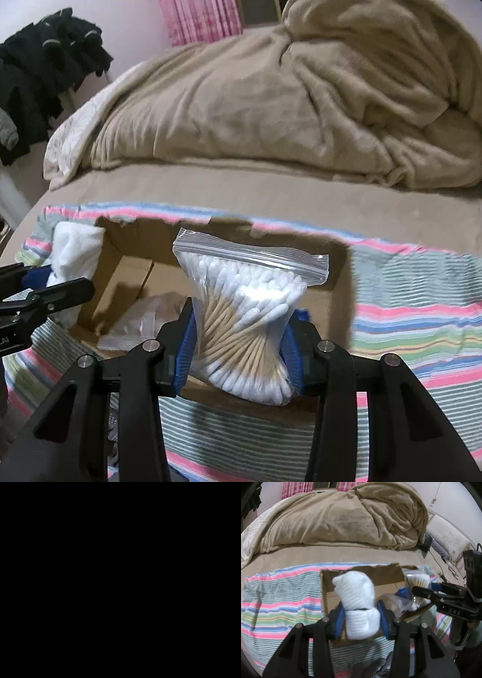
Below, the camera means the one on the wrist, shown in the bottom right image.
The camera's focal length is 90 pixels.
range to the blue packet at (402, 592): 21.4 centimetres
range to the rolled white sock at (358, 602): 9.6 centimetres
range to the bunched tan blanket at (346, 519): 30.3 centimetres
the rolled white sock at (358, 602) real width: 3.6 centimetres
